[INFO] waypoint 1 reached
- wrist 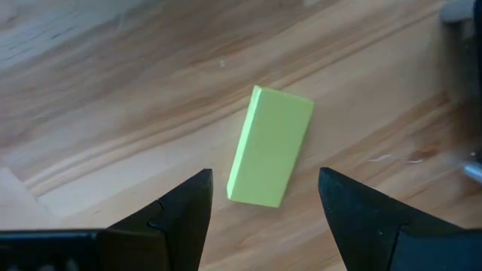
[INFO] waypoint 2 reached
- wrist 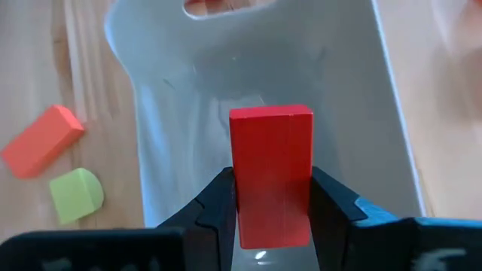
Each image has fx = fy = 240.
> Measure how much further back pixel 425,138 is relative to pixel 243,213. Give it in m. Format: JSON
{"answer_m": 0.085}
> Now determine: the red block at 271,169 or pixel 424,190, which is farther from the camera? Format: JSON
{"answer": "pixel 424,190"}
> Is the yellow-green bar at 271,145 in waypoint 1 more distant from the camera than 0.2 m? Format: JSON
{"answer": false}
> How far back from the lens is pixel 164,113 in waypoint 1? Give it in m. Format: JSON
{"answer_m": 0.128}
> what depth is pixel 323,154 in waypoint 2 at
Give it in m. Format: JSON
{"answer_m": 0.186}
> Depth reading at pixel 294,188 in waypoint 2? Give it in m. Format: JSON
{"answer_m": 0.092}
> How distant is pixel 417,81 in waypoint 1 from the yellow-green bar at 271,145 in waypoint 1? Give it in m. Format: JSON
{"answer_m": 0.096}
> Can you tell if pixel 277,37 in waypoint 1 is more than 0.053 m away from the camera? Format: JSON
{"answer": true}
